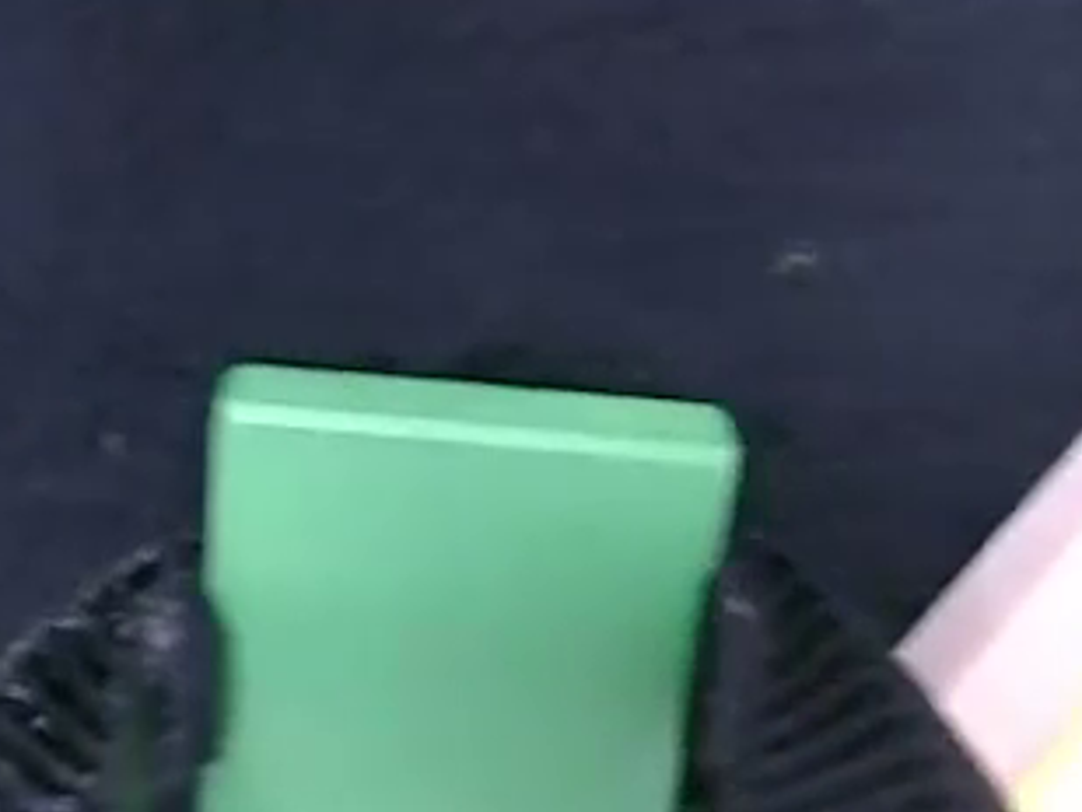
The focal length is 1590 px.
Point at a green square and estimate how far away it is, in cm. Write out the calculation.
Pixel: (460, 572)
Endpoints: (210, 597), (695, 640)
Apparent size = sqrt((695 - 210)**2 + (640 - 597)**2) = 487 px
Physical size ~ 3.5 cm
Distance from the camera = focal length * physical size / apparent size = 1590 * 3.5 / 487 = 11.4 cm
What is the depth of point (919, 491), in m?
0.119
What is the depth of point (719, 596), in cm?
11.2
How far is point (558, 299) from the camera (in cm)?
11.6
